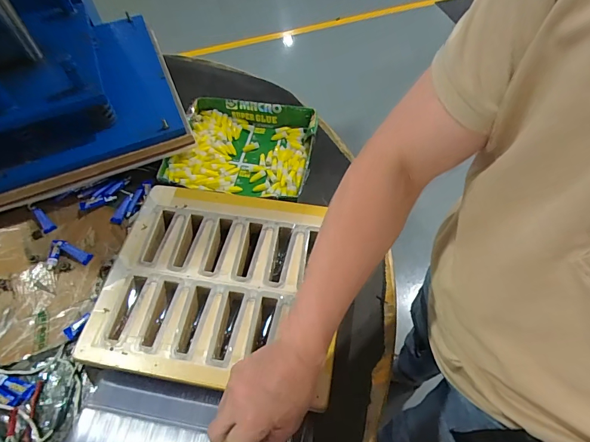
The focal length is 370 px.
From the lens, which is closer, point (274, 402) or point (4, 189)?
point (274, 402)

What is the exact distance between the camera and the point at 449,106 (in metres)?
0.273

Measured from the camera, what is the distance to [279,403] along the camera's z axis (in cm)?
35.5

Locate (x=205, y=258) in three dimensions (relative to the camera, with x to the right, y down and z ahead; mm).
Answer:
(-136, 56, 556)

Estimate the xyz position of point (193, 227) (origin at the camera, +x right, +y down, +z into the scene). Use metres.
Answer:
(-0.165, 0.010, 0.599)

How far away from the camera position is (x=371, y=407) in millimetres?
485

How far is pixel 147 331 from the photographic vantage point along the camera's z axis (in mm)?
499

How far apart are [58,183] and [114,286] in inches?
8.73

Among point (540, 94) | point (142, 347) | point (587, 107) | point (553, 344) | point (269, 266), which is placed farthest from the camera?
point (269, 266)

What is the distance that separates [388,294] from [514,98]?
37.3cm

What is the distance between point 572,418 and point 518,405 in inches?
2.01

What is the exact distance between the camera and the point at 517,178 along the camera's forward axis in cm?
25.5

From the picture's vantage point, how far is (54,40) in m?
0.654

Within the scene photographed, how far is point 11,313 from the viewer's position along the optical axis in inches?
21.67

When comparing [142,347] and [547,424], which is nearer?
[547,424]

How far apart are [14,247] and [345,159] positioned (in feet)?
1.932

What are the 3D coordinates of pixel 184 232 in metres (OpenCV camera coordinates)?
(-0.177, 0.018, 0.587)

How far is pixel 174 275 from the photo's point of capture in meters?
0.543

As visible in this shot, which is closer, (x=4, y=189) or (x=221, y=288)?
(x=221, y=288)

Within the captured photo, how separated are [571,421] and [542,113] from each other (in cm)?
25.9

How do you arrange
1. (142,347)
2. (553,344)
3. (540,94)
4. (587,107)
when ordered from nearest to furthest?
(587,107), (540,94), (553,344), (142,347)

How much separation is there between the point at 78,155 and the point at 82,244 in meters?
0.150

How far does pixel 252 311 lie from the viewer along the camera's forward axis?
1.672 ft
